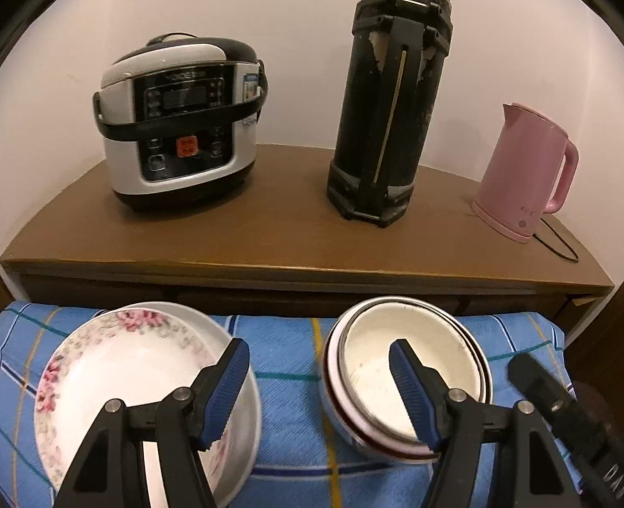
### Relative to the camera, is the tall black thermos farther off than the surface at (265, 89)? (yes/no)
No.

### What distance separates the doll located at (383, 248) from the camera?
I'd need a view that shows the doll, and this one doesn't.

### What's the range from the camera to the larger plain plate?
20.4 cm.

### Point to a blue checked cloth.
(286, 355)

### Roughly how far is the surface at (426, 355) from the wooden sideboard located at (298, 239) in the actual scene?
16.0 cm.

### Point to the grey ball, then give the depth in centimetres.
I can't tell, because I don't see any grey ball.

